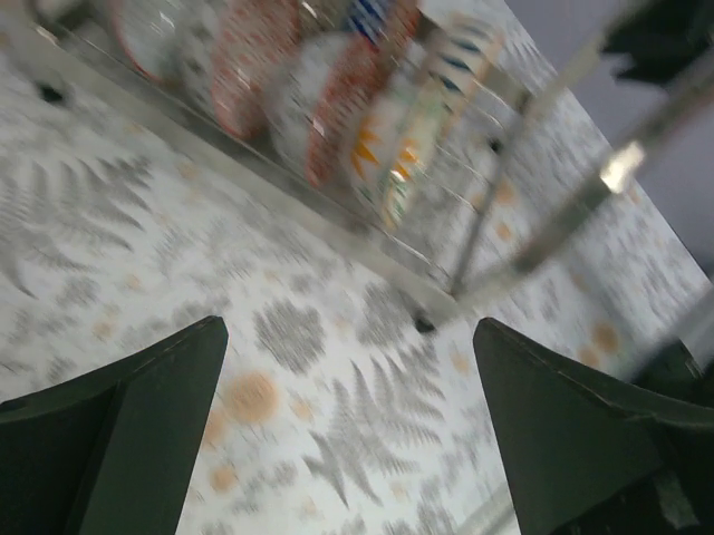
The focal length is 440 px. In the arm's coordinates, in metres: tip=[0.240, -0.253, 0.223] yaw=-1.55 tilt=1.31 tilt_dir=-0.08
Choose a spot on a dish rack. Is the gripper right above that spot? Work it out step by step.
Dish rack: at (63, 47)
Spot straight below the gripper: (256, 402)
Error right in the image ≈ -0.174 m
Error up in the image ≈ 0.237 m
Image right, in the arm's axes = (cos(yaw), sin(yaw)) = (cos(-1.55), sin(-1.55)) = (0.021, -1.000)
Image up, in the arm's axes = (-sin(yaw), cos(yaw)) = (1.000, 0.021)
Move = error right × image right + error up × image up = -0.174 × (0.021, -1.000) + 0.237 × (1.000, 0.021) = (0.233, 0.179) m
Target = tip + move = (0.240, -0.253) + (0.233, 0.179) = (0.473, -0.074) m
Distance to move = √(0.233² + 0.179²) = 0.294 m
Lined up (within 0.02 m)? 0.294 ≥ 0.02, so no
